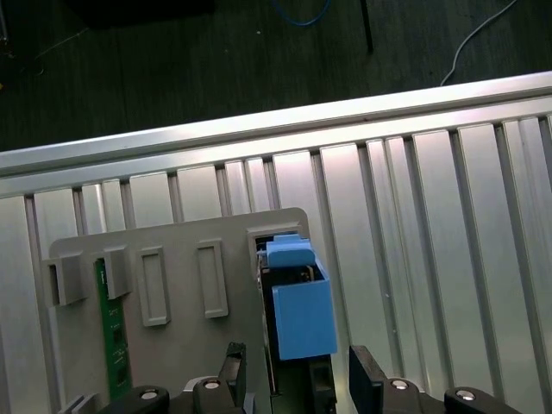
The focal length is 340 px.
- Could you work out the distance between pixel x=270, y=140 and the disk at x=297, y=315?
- about 0.190 meters
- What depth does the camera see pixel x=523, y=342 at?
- about 0.282 meters
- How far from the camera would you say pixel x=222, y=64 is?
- about 1.111 meters
